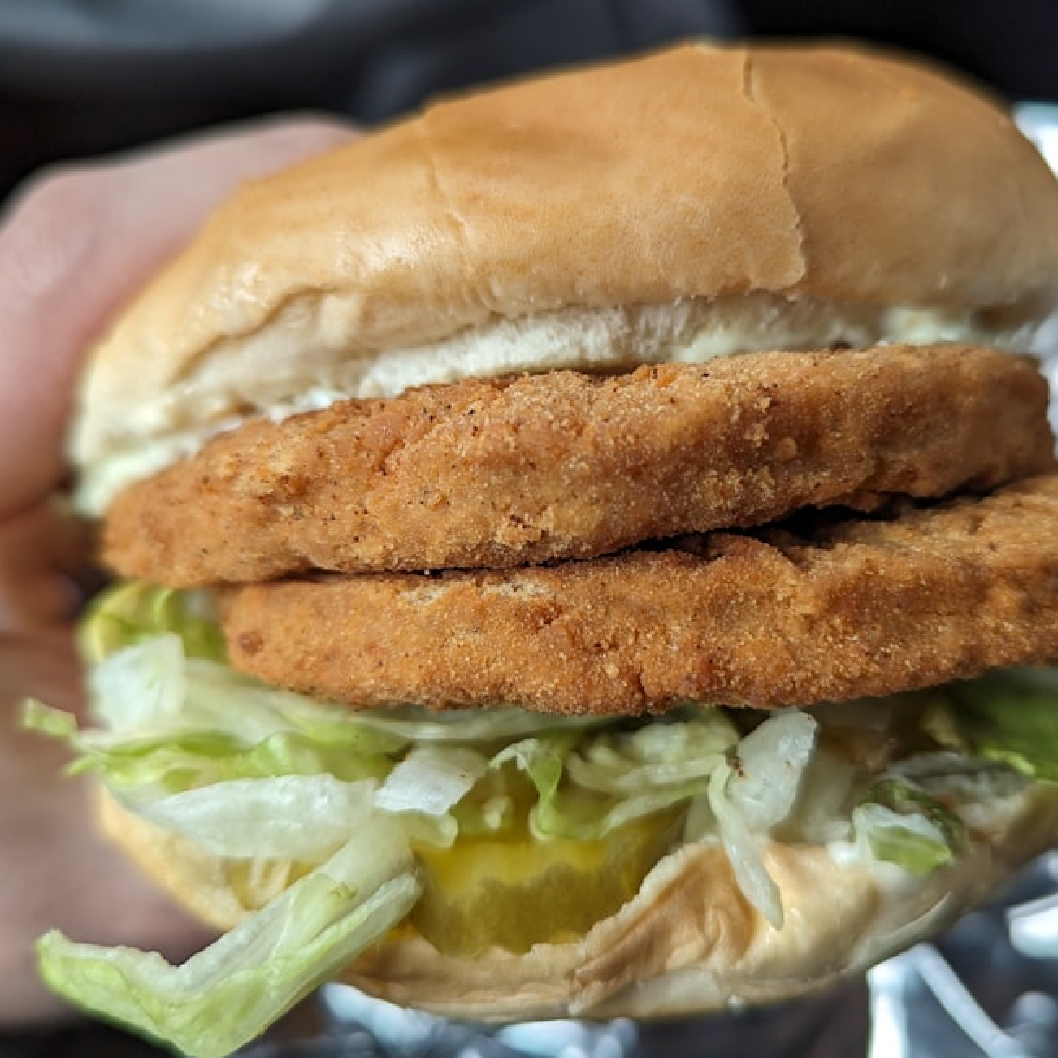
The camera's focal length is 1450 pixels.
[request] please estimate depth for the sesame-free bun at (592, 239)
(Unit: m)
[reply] approximately 0.14 metres
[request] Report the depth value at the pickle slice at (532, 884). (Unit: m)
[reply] approximately 0.15 metres
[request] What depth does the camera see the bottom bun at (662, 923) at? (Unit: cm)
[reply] approximately 15 centimetres
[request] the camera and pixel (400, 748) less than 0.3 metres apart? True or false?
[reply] true
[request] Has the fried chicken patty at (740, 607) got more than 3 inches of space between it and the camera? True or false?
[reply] true
